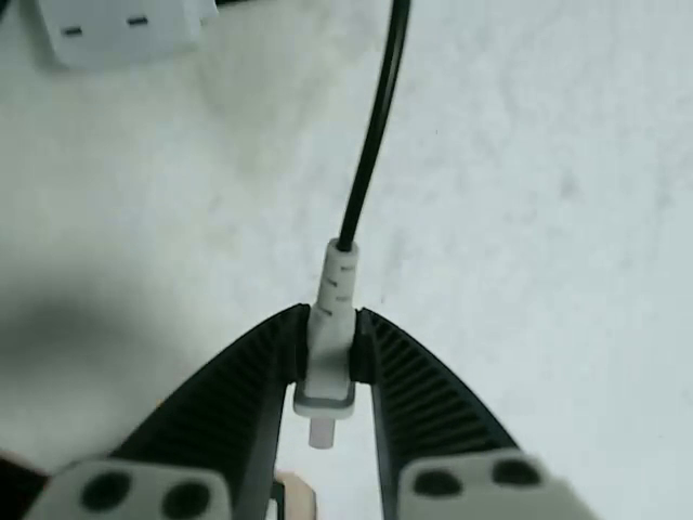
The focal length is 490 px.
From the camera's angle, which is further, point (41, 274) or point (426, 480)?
point (41, 274)

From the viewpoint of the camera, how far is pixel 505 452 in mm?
84

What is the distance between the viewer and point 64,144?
0.621 feet

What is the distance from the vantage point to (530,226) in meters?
0.213

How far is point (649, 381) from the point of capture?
238mm

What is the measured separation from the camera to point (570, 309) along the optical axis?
22.5 cm

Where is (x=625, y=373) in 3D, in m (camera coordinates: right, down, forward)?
(0.129, 0.054, 0.236)

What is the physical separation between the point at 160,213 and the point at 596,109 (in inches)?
7.21

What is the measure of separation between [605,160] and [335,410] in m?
0.158

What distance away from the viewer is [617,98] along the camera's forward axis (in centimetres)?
20.1

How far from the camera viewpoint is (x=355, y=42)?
187 mm

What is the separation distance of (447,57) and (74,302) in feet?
0.600

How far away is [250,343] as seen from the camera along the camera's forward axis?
0.117 metres

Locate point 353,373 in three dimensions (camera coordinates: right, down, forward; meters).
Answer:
(-0.001, 0.029, 0.126)

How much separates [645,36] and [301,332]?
0.182 metres

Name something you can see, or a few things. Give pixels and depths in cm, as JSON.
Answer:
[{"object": "white table", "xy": [564, 217], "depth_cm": 21.3}]

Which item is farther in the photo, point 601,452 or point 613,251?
point 601,452

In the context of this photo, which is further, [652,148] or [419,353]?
[652,148]
